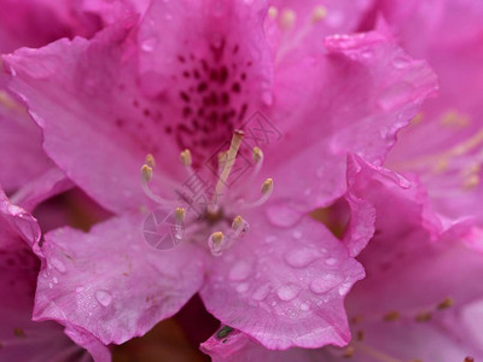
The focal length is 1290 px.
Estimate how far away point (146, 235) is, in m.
0.189
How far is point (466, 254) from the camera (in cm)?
19.8
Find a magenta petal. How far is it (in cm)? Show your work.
Position in the image: (342, 112)
Opposite edges: (274, 192), (399, 47)
Apparent size = √((399 - 274)² + (192 - 47)²) = 191 px
Actual size ≈ 2.8 cm
Distance from the camera = focal length × actual size / apparent size = 1290 × 2.8 / 191 = 18.9 cm
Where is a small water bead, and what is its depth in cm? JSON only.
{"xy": [301, 257], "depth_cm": 18.1}
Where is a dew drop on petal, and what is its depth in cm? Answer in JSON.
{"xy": [283, 215], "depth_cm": 18.9}
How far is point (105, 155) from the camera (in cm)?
19.0
